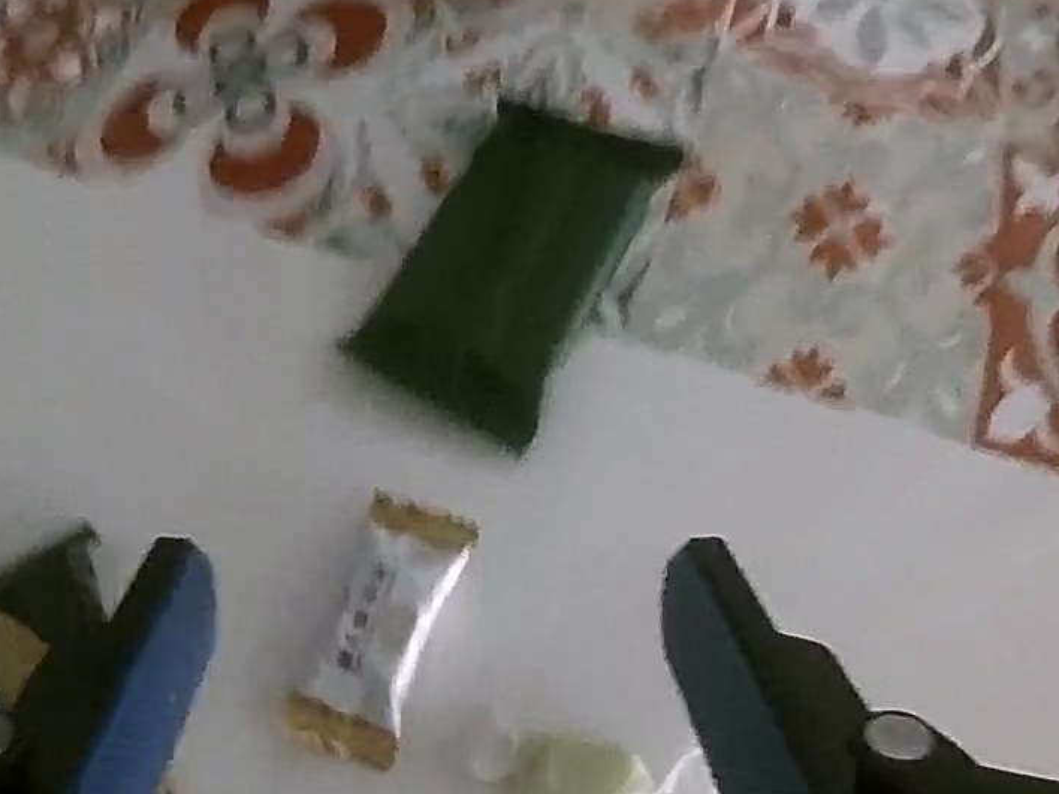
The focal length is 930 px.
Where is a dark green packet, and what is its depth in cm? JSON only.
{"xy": [516, 272], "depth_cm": 21.9}
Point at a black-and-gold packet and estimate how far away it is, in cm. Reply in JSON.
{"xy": [38, 609], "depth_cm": 19.5}
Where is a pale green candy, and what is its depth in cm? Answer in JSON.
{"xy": [584, 781], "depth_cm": 16.6}
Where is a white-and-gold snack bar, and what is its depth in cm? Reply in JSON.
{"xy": [382, 631], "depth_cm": 18.6}
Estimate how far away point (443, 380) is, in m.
0.21
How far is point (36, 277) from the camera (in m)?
0.25
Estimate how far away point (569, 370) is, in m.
0.22
